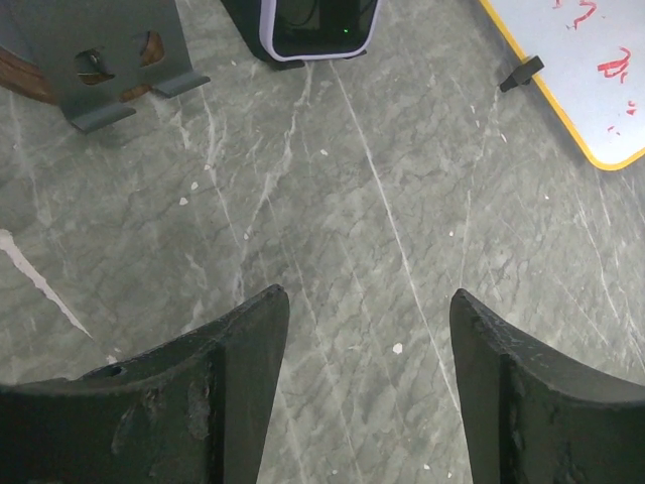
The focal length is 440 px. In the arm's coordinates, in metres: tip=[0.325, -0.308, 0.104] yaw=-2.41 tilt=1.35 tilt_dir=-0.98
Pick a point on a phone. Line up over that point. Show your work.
Phone: pixel (310, 29)
Spot straight below the gripper: (275, 342)
Offset right in the picture ≈ -0.013 m (as if seen from straight overhead; perspective puts the point's pixel right of the landing spot)
Offset up in the picture ≈ 0.181 m
Picture right, in the arm's axes = (cos(yaw), sin(yaw)) = (cos(-2.41), sin(-2.41)) = (-0.744, -0.668)
Picture up, in the arm's axes = (-sin(yaw), cos(yaw)) = (0.668, -0.744)
Move = offset right · picture right + offset up · picture up = -0.013 · (-0.744, -0.668) + 0.181 · (0.668, -0.744) = (0.131, -0.126) m
Goal = tip + move = (0.325, -0.308) + (0.131, -0.126) = (0.456, -0.434) m
Distance to move = √(0.131² + (-0.126)²) = 0.182 m
Lined up before the move (within 0.02 m)? 0.182 ≥ 0.02, so no
